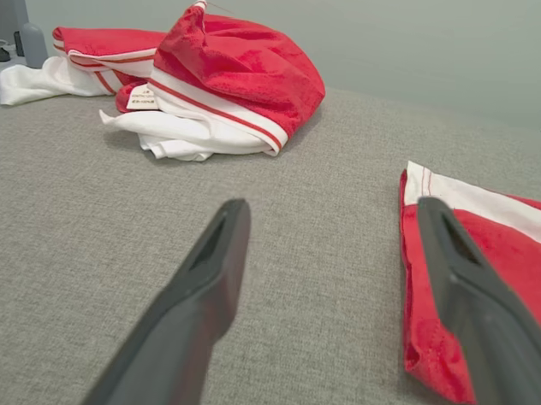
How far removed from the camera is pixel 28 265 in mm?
231

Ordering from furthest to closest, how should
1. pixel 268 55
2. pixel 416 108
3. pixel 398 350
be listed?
pixel 416 108, pixel 268 55, pixel 398 350

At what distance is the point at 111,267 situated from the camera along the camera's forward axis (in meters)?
0.231

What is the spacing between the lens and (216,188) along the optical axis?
0.282 metres

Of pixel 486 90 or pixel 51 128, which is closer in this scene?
pixel 51 128

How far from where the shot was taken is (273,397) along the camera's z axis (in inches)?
7.22

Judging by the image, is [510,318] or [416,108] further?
[416,108]

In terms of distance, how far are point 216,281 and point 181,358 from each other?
15 mm

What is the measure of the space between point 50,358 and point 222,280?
0.474 feet

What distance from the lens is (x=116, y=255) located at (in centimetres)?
23.8

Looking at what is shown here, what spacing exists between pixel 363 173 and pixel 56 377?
0.208 m

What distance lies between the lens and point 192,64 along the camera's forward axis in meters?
0.285

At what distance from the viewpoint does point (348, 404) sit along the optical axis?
182mm

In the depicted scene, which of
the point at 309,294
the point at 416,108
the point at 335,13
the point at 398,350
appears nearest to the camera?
the point at 398,350

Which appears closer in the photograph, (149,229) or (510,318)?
(510,318)

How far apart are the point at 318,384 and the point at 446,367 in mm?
54

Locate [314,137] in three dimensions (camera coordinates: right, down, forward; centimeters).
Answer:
(3.5, -5.3, 33.9)

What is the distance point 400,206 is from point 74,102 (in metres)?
0.280

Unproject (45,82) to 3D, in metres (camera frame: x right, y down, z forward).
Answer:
(-0.188, -0.102, 0.378)

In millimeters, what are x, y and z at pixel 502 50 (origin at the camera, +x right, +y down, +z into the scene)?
(360, -236, 594)

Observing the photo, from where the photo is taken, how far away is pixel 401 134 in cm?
35.6

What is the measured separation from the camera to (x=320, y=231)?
0.833 ft

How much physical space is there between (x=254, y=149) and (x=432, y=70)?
0.469m
